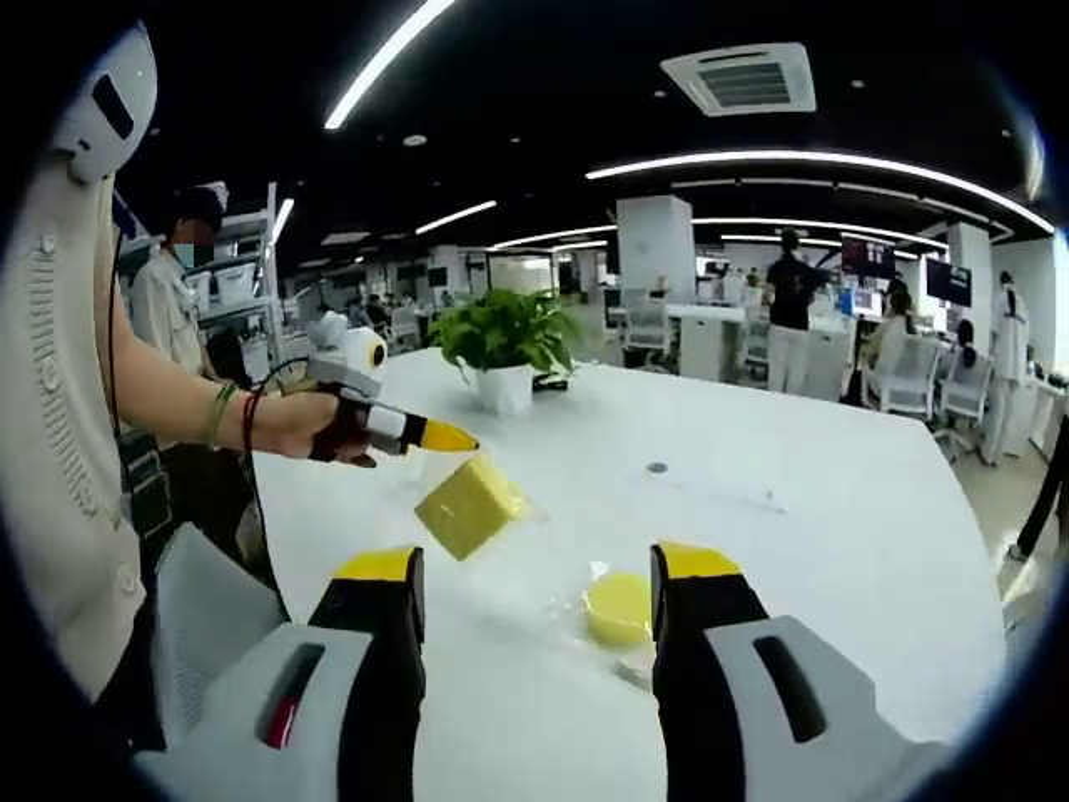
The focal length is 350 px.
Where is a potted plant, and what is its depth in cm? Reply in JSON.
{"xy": [510, 335], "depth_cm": 81.9}
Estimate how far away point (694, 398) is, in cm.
92.1
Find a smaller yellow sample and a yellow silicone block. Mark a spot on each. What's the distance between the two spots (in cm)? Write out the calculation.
Smaller yellow sample: at (618, 600), depth ≈ 29.8 cm
Yellow silicone block: at (470, 508), depth ≈ 30.3 cm
Offset in the image plane ≈ 17.2 cm
Depth offset = 30.3 − 29.8 = 0.5 cm
Straight-line distance = √(offset in the image plane² + depth offset²) = √(17.2² + 0.5²) = 17.2 cm
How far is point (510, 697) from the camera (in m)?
0.230
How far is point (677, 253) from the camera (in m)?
4.998
